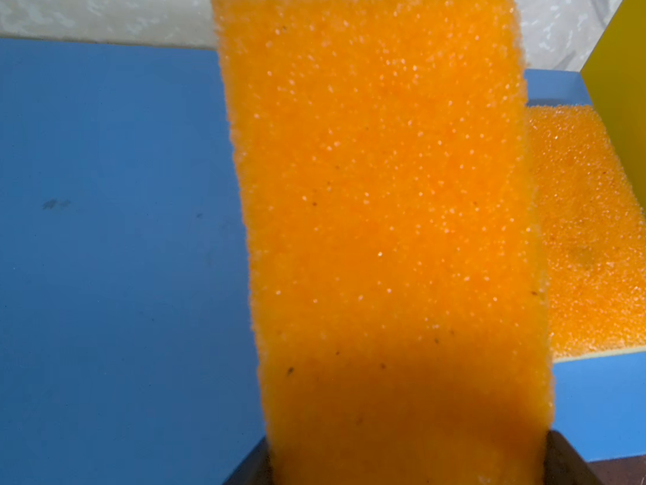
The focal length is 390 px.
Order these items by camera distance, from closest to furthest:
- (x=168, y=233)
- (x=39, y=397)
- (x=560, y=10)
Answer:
1. (x=39, y=397)
2. (x=168, y=233)
3. (x=560, y=10)

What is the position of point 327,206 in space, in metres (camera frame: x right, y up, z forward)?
(0.002, 0.007, 0.085)

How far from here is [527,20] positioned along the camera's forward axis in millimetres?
284

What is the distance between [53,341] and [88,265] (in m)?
0.028

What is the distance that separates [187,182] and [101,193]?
0.111 ft

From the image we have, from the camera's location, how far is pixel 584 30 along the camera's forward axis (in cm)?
28.5

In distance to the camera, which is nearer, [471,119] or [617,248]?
[471,119]

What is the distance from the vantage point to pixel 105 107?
0.218 metres

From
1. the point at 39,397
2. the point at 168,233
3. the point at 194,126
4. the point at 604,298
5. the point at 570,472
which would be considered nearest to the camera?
the point at 570,472

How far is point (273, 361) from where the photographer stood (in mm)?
86

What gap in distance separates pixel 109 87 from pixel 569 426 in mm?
256

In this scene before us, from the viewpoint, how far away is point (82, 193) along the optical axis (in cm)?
19.6

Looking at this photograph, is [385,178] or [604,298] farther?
[604,298]

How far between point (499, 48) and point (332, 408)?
0.081 meters

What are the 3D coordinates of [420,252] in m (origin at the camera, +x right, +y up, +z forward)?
(0.021, -0.002, 0.082)

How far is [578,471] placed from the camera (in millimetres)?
68

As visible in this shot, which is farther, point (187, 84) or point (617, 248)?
point (187, 84)

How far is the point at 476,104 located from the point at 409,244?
0.032 meters

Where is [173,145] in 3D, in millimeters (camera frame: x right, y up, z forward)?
(-67, 43, 206)

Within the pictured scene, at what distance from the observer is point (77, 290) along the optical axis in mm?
178

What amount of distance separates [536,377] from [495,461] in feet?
0.061

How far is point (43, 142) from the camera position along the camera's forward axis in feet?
0.687

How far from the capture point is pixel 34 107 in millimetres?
219
